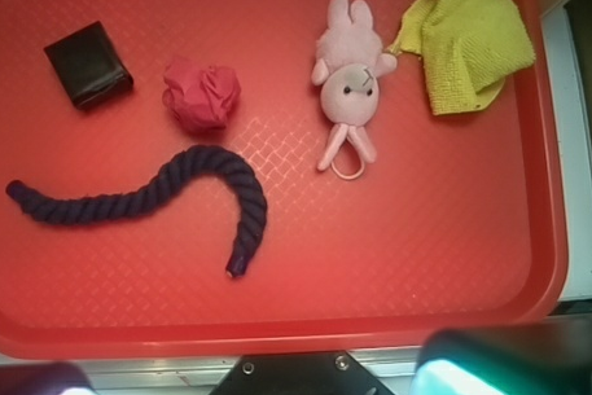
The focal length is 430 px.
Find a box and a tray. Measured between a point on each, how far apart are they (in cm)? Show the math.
Box: at (88, 65), depth ≈ 27.3 cm
Tray: at (413, 249), depth ≈ 29.1 cm
Gap in the image plane ≈ 24.8 cm
Depth gap = 29.1 - 27.3 = 1.8 cm
Total distance = √(gap in the image plane² + depth gap²) = √(24.8² + 1.8²) = 24.9 cm
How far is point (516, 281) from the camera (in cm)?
29.2
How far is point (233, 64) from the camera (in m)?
0.29
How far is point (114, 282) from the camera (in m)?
0.28
